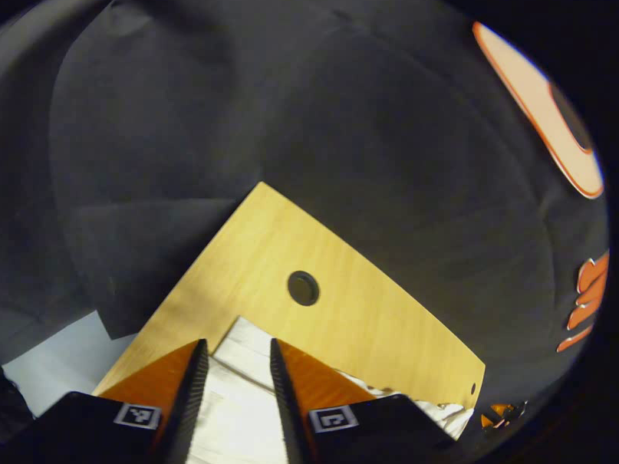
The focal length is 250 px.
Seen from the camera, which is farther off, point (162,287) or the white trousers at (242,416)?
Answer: point (162,287)
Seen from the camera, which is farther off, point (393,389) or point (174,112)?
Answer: point (393,389)
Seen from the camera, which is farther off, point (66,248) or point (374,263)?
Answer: point (374,263)
